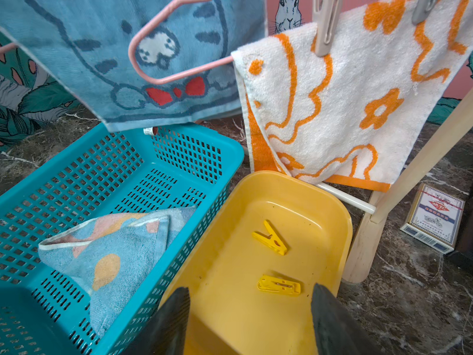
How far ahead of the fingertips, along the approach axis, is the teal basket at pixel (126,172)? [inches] 11.2 inches
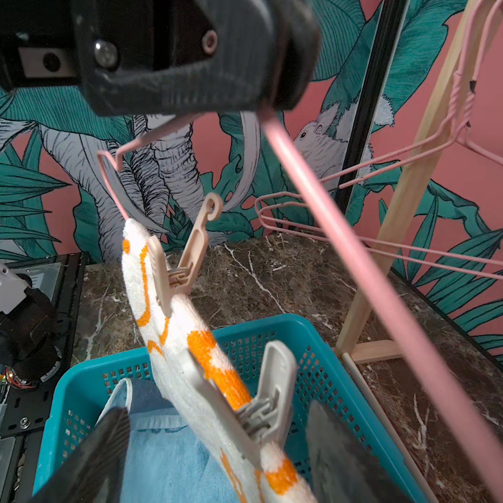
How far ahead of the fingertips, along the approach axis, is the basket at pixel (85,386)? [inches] 7.6 inches
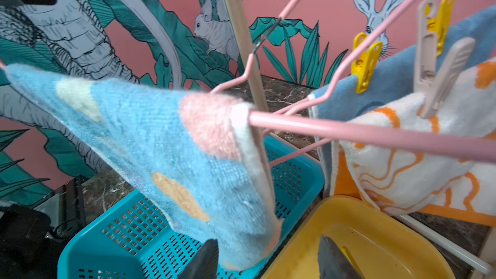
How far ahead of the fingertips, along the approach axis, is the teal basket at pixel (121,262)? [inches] 5.5 inches
